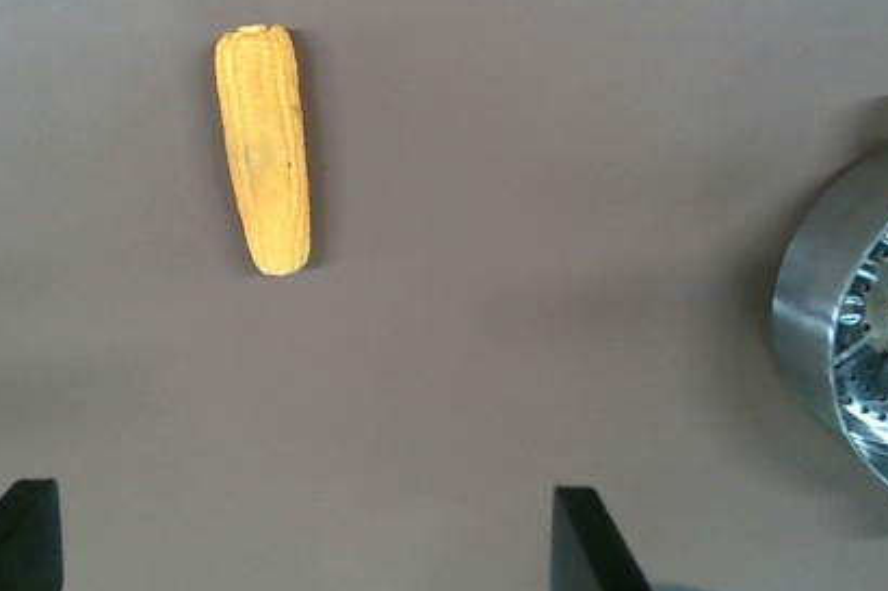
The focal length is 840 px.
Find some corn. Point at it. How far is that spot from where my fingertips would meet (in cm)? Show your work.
Where the fingertips would meet: pixel (314, 505), depth ≈ 16.4 cm
Corn: pixel (256, 57), depth ≈ 50.0 cm
Ahead = object depth − fingertip depth = 50.0 − 16.4 = 33.6 cm
Right of the fingertips ≈ -5.6 cm
Down from the fingertips ≈ -14.5 cm
Total distance = √(ahead² + right² + down²) = √(33.6² + (-5.6)² + (-14.5)²) = 37.0 cm
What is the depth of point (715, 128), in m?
0.550
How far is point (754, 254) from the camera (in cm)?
56.7
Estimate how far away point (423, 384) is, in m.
0.589
